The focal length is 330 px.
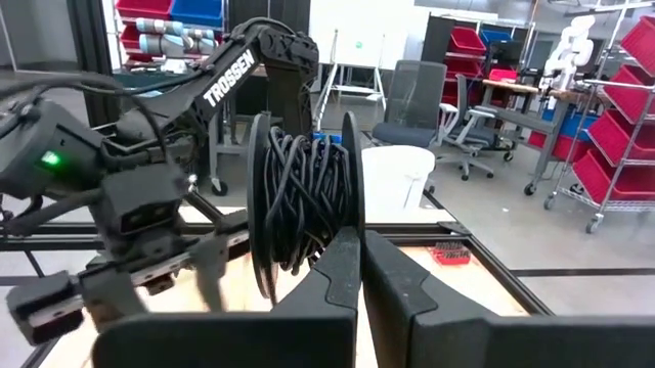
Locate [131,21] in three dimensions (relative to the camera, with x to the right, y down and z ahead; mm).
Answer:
(-2065, -1716, 3435)

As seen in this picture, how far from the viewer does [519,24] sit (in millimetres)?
4586

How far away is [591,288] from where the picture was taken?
6.293ft

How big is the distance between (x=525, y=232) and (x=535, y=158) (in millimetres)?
2294

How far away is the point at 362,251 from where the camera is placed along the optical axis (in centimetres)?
9.0

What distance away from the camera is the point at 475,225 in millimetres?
2538

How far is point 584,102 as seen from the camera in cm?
277.7

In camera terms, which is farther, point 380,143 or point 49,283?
point 380,143

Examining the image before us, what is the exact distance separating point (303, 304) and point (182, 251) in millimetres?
255

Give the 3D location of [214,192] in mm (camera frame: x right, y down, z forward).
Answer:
(-885, 52, 2558)

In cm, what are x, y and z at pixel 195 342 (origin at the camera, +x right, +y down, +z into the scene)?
(-1.4, 1.7, 3.5)

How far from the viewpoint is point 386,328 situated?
7.5 cm

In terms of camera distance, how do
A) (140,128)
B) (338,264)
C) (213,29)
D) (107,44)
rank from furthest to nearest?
(213,29)
(107,44)
(140,128)
(338,264)

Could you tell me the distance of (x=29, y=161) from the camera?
0.223 metres

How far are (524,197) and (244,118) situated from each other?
284.0 centimetres

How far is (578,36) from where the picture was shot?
272.1 cm

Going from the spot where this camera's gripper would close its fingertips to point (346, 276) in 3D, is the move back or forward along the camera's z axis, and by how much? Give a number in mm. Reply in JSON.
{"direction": "back", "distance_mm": 37}

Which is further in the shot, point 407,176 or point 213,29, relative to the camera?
point 213,29

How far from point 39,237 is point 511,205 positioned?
3.151 m

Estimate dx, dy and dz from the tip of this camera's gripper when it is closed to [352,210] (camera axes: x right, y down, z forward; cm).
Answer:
(-0.2, -1.0, 1.0)

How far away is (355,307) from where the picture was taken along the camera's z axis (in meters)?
0.060

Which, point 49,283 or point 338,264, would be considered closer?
point 338,264

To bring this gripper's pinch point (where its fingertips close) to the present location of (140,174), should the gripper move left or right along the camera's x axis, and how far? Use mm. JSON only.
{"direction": "left", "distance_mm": 153}

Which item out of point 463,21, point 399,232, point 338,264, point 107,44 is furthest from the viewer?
point 463,21

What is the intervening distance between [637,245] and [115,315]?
10.889 feet

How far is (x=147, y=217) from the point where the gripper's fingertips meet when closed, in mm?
205

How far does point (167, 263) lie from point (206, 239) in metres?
0.036
